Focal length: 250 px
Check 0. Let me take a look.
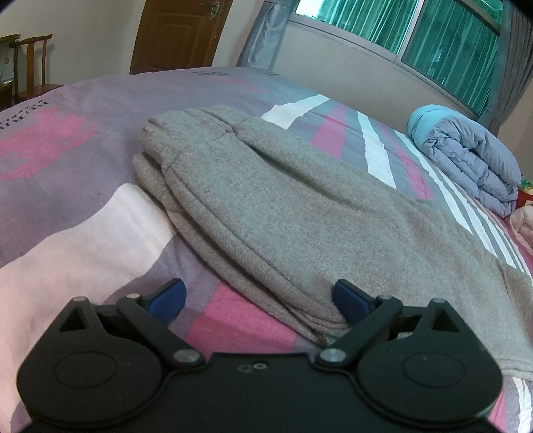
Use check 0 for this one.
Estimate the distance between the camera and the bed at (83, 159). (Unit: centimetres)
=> 16.5 centimeters
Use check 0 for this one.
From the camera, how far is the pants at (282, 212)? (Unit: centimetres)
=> 16.6 centimeters
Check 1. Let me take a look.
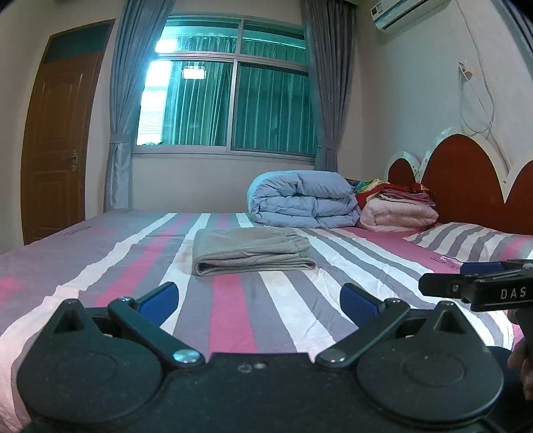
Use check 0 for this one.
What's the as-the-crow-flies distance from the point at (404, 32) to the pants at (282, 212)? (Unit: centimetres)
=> 186.0 centimeters
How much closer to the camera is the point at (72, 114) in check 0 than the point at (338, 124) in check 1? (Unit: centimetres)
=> 171.9 centimeters
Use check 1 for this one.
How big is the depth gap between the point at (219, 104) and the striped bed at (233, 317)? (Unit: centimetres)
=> 154.6 centimeters
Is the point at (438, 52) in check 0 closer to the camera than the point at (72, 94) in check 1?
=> yep
